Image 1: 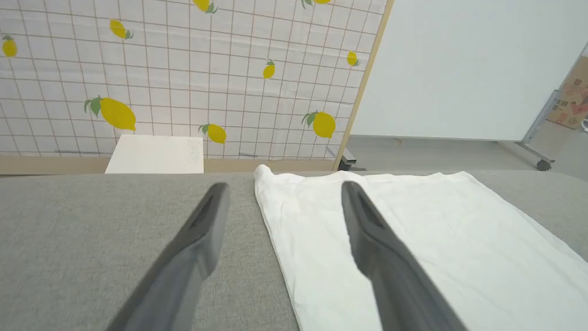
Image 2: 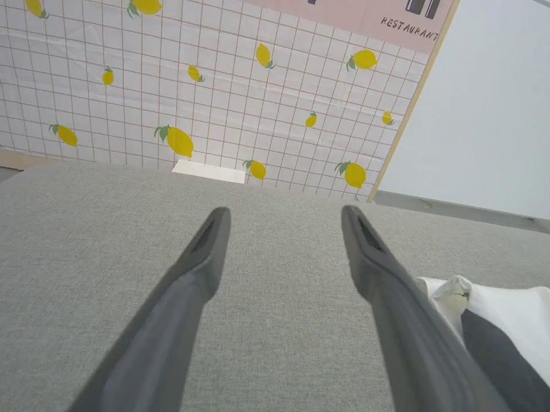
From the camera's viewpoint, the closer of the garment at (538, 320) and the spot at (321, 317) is the spot at (321, 317).
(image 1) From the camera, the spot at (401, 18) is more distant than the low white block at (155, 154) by 261 millimeters.
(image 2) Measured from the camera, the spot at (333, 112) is 859 millimeters away.
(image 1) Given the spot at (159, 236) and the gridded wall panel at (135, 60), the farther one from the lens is the gridded wall panel at (135, 60).
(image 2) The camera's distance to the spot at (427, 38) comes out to 763 millimeters.
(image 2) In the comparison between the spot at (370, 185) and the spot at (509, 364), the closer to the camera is the spot at (509, 364).
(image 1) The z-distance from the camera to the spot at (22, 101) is 636 millimeters.
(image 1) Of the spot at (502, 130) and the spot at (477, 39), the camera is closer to the spot at (477, 39).
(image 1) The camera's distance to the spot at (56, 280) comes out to 198 millimeters.
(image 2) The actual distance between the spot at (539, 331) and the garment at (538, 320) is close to 16 millimeters.
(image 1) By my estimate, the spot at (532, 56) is 1232 millimeters from the camera.
